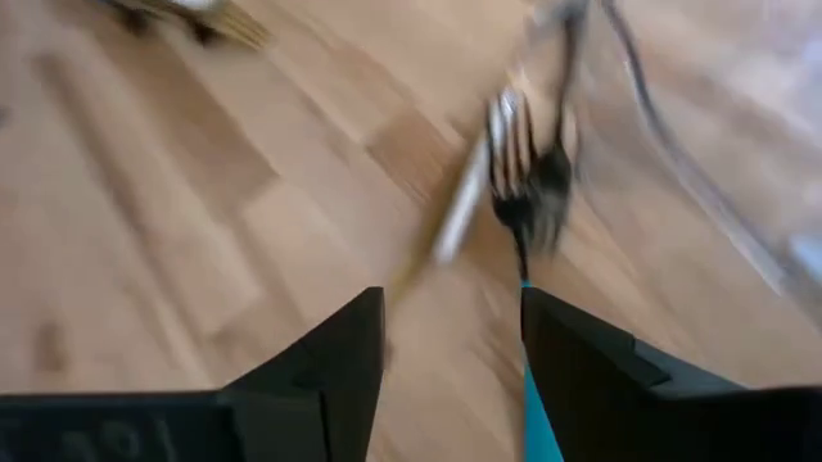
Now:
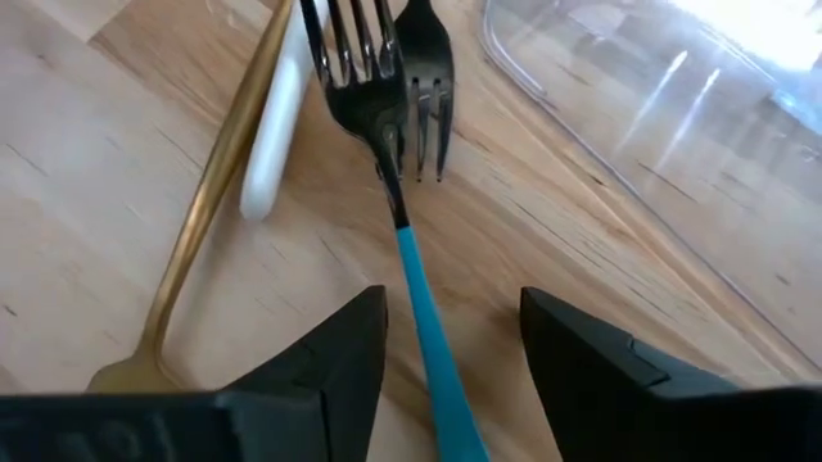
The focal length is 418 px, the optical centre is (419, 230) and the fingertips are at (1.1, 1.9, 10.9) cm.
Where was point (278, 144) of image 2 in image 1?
[462, 223]
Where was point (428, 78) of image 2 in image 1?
[552, 194]
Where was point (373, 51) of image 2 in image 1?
[522, 171]
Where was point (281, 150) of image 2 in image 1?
[463, 227]
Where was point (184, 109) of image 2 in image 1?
[409, 195]
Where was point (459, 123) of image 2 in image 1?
[571, 225]
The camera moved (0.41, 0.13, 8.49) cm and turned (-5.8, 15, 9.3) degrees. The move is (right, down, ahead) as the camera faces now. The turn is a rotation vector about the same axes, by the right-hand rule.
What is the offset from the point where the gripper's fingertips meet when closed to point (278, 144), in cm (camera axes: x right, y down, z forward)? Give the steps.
In image 1: (462, 223)
Lens distortion: small
With the camera's turn undone = (462, 223) rotated by (5.8, -15, -9.3) degrees = (347, 182)
Disparity in x = 347 - 278 = 69 px
Pixels from centre = 347 - 419 = -72 px
Depth = (focal length * move right - pixels from centre * move ahead) / disparity = (418 * 0.41 - (-72) * 8.49) / 69 = (171.38 - (-611.28)) / 69 = 782.66 / 69 = 11.3 cm
Right of the camera = (x - centre x) * depth / focal length = (278 - 419) * 11.3 / 418 = -3.8 cm
Down from the camera = (y - centre y) * depth / focal length = (144 - 230) * 11.3 / 418 = -2.3 cm
From the fingertips = (right, down, depth) - fingertips = (-3.8, -2.3, 11.3) - (1.1, 1.9, 10.9) = (-4.9, -4.2, 0.4) cm
If I closed now, would that point be between the fingertips? no
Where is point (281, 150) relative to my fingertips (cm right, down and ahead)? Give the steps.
In image 1: (463, 227)
Lens distortion: small
With the camera's turn undone = (463, 227) rotated by (5.8, -15, -9.3) degrees = (349, 186)
Disparity in x = 349 - 281 = 68 px
Pixels from centre = 349 - 419 = -70 px
Depth = (focal length * move right - pixels from centre * move ahead) / disparity = (418 * 0.41 - (-70) * 8.49) / 68 = (171.38 - (-594.3)) / 68 = 765.68 / 68 = 11.3 cm
Right of the camera = (x - centre x) * depth / focal length = (281 - 419) * 11.3 / 418 = -3.7 cm
Down from the camera = (y - centre y) * depth / focal length = (150 - 230) * 11.3 / 418 = -2.2 cm
From the fingertips = (right, down, depth) - fingertips = (-3.7, -2.2, 11.3) - (1.1, 1.9, 10.9) = (-4.8, -4.1, 0.4) cm
If I closed now, would that point be between the fingertips? no
